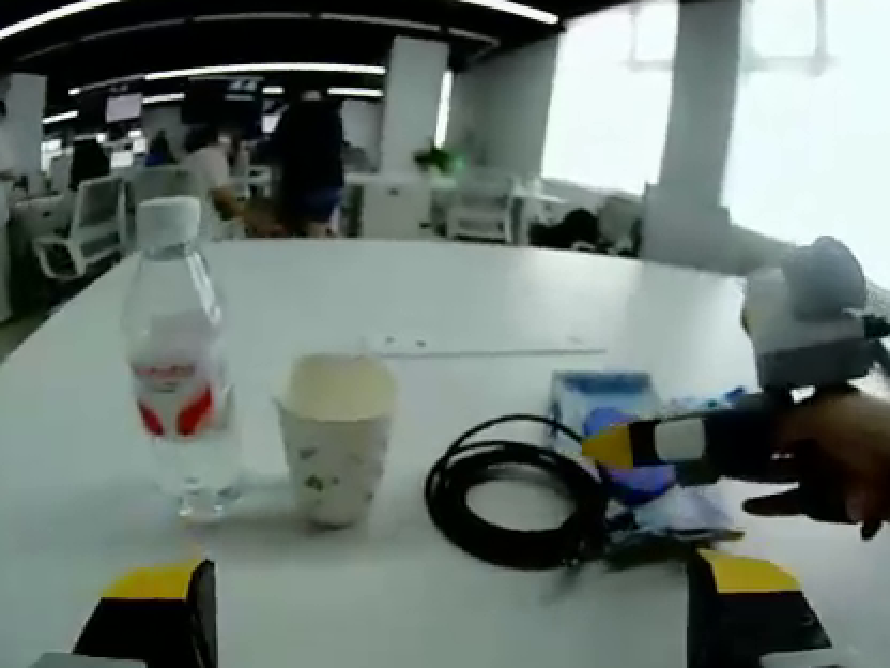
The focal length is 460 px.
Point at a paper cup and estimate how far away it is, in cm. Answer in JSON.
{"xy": [339, 401], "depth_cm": 25.8}
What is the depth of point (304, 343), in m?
0.461
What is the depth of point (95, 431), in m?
0.282
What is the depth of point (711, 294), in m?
0.965
